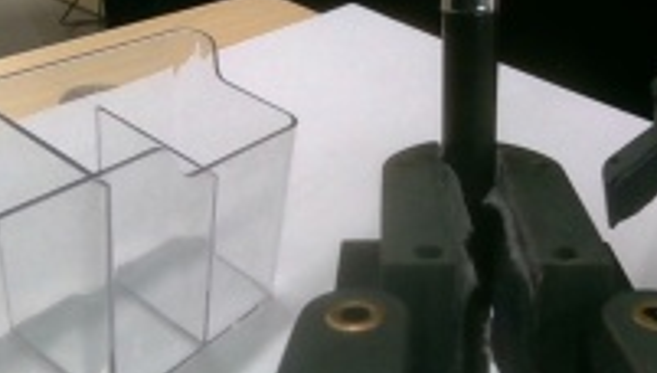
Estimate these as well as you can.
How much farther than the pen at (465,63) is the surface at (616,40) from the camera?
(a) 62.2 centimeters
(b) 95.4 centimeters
(b) 95.4 centimeters
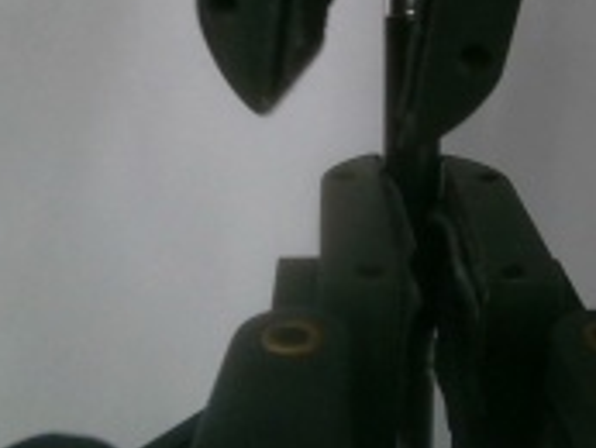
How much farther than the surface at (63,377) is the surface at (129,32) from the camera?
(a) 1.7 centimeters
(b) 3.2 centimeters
(b) 3.2 centimeters
